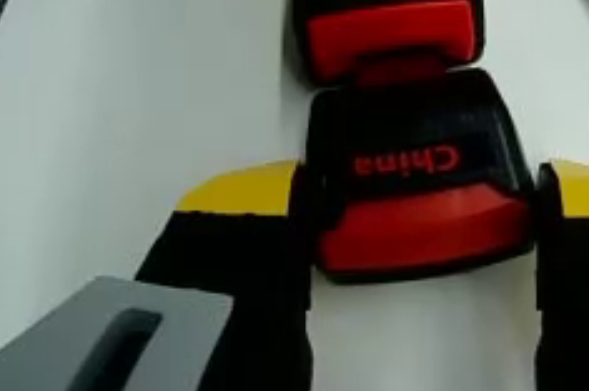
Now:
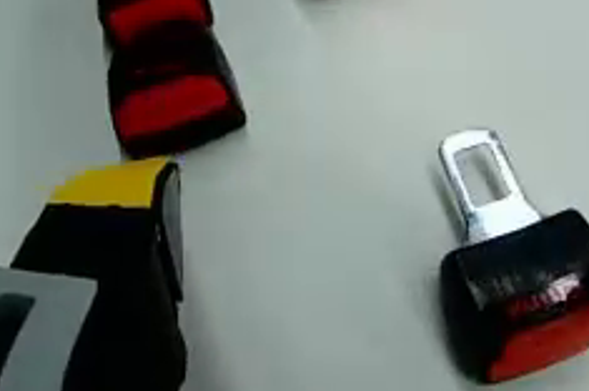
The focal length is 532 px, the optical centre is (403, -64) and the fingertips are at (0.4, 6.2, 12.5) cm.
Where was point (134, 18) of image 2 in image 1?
[360, 36]
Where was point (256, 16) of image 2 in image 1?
[544, 51]
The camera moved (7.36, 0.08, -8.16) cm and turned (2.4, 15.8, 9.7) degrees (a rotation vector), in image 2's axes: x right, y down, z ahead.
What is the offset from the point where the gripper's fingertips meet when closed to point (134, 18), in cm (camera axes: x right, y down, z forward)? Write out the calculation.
In image 1: (360, 36)
Lens distortion: too large to triangulate
Estimated depth ~ 20.6 cm
Right of the camera ~ -11.6 cm
Down from the camera ~ 3.5 cm
From the fingertips = (right, down, depth) - fingertips = (-11.6, 3.5, 20.6) - (0.4, 6.2, 12.5) = (-12.0, -2.7, 8.1) cm
Would the fingertips close on that exact spot? no
